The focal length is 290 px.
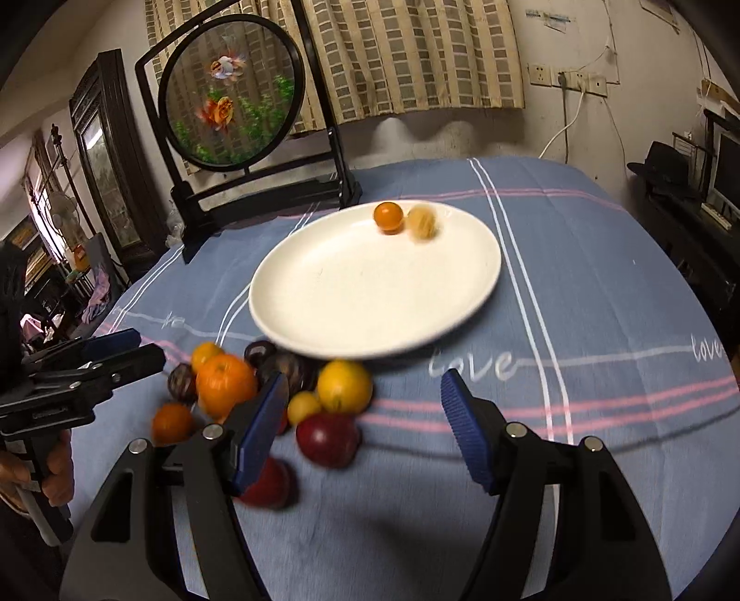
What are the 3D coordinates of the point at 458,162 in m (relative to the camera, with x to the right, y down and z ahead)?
(0.177, -0.270, 0.484)

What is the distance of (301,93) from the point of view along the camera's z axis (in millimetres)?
335

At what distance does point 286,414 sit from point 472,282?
0.621ft

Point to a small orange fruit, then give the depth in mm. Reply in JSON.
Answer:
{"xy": [387, 216], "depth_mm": 332}

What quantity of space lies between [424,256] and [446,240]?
33 mm

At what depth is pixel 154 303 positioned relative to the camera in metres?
0.382

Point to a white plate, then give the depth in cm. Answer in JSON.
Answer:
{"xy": [370, 295], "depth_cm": 27.5}

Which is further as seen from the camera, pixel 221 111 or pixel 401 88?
pixel 401 88

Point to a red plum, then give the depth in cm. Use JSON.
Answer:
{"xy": [328, 439], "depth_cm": 14.8}

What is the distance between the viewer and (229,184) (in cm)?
44.6

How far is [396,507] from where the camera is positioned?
0.433ft

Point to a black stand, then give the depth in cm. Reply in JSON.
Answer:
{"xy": [270, 199], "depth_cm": 46.5}

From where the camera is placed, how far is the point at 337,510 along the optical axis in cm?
13.7

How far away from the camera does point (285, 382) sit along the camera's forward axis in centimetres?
11.4

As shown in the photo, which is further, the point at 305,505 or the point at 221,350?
the point at 221,350

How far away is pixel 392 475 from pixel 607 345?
18.5 cm

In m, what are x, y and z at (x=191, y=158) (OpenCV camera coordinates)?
(-0.329, -0.268, 0.410)

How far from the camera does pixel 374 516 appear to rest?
5.14 inches

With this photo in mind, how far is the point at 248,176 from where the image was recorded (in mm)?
434

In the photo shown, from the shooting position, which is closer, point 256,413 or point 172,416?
point 256,413

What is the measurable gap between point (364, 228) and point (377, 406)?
241mm

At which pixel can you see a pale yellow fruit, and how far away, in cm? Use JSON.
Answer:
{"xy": [421, 221], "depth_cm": 31.4}
